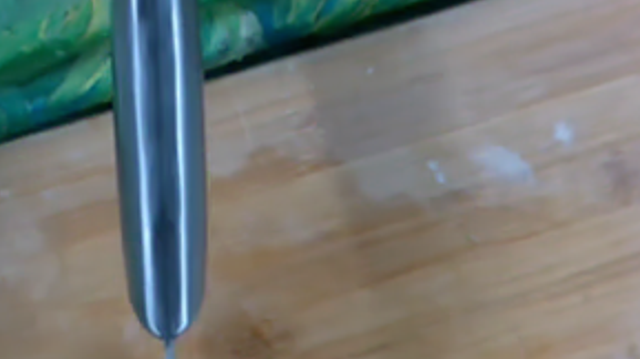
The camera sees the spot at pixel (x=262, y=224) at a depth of 0.303 m.
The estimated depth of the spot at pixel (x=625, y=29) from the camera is 0.328 m.
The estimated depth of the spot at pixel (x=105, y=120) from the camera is 0.293 m.
